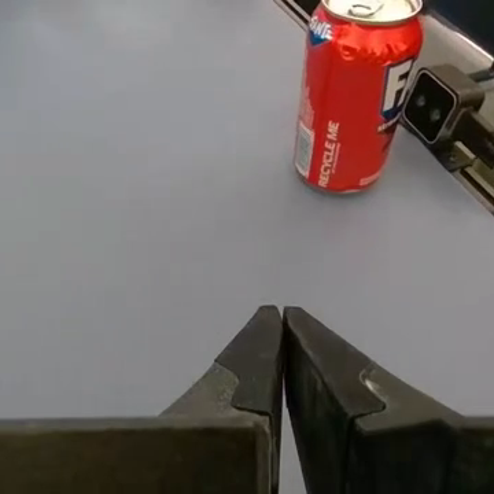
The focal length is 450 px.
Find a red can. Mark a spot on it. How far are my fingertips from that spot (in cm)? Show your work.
Where the fingertips would meet: pixel (281, 328), depth ≈ 11.0 cm
Red can: pixel (365, 32), depth ≈ 23.2 cm
Forward = object depth - fingertip depth = 23.2 - 11.0 = 12.2 cm
Right of the fingertips ≈ 5.6 cm
Down from the fingertips ≈ -13.4 cm
Straight-line distance = √(forward² + right² + down²) = √(12.2² + 5.6² + (-13.4)²) = 19.0 cm
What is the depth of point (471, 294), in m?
0.265
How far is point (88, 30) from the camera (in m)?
0.467
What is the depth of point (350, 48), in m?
0.236
